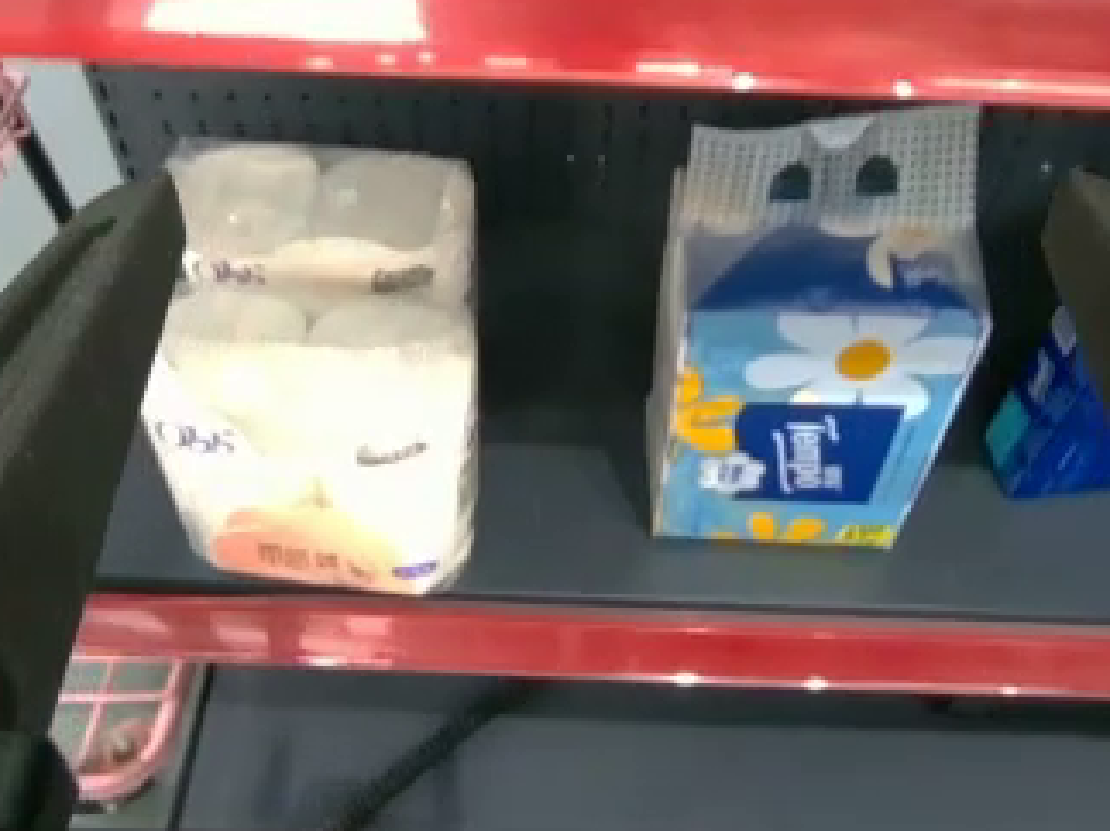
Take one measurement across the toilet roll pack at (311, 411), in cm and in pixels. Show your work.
Actual span ≈ 23.0 cm
Opposite edges: (299, 578), (332, 150)
Span in the image = √((332 − 299)² + (578 − 150)²) = 429 px
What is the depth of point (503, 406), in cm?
69.6
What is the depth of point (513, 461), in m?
0.67
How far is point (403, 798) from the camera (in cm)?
93.3
